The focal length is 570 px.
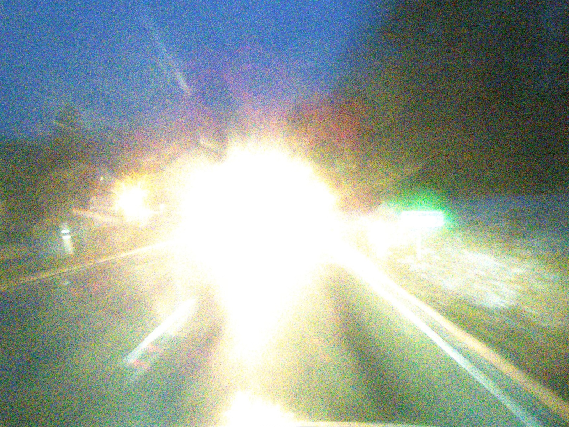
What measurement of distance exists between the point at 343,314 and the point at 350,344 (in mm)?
1772

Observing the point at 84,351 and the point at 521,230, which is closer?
the point at 84,351

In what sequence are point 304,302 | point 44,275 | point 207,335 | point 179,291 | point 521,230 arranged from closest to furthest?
point 207,335 → point 304,302 → point 179,291 → point 521,230 → point 44,275

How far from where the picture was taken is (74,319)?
7972 millimetres

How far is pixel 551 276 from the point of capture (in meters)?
8.41

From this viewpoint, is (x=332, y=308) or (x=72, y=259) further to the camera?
(x=72, y=259)

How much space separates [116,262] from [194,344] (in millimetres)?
10447

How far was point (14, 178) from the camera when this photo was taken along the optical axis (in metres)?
71.7

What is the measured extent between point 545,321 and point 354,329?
2.46 m

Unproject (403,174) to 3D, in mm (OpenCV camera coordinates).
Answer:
(3240, -1017, 15488)

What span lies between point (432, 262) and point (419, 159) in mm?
2675

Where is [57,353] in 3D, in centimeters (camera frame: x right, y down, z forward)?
(-240, 141, 617)

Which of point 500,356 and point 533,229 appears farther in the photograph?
point 533,229

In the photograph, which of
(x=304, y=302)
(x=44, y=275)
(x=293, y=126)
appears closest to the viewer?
(x=304, y=302)

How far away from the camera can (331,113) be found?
215ft

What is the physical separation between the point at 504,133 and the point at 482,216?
430 centimetres

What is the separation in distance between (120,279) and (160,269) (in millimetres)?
1819

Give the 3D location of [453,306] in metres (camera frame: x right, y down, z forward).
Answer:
(2.62, 1.36, 8.79)

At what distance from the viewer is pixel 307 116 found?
6584cm

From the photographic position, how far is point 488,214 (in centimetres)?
1435

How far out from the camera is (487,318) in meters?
7.75

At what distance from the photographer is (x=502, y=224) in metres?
12.6

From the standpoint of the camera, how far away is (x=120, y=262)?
16.4 metres
